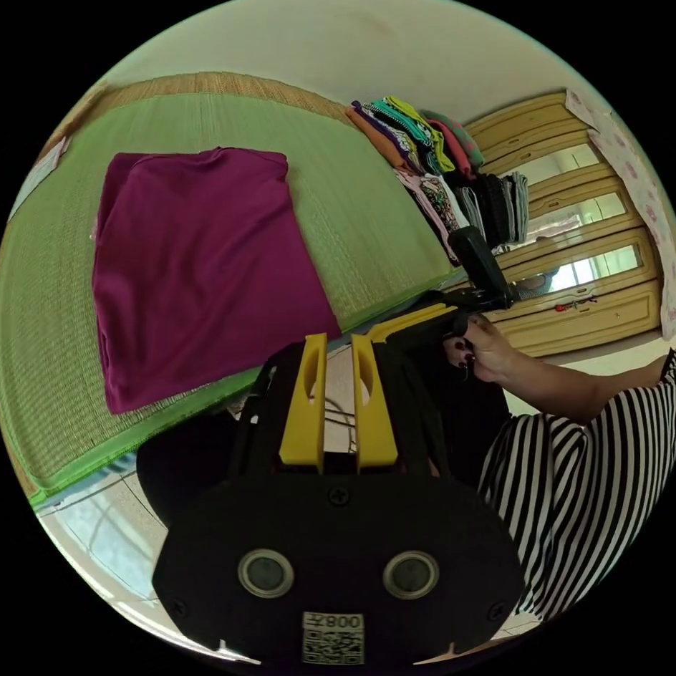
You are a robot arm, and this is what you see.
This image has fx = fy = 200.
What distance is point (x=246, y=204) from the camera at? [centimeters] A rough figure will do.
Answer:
35 cm, roughly.
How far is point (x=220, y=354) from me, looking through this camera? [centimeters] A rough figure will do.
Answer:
30 cm or so.
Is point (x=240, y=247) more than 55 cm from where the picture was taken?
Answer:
No
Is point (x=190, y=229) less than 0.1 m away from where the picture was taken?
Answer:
No
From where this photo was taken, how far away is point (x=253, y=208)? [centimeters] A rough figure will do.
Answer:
It's 36 cm away.
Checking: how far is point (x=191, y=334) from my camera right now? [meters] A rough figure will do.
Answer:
Approximately 0.28 m.
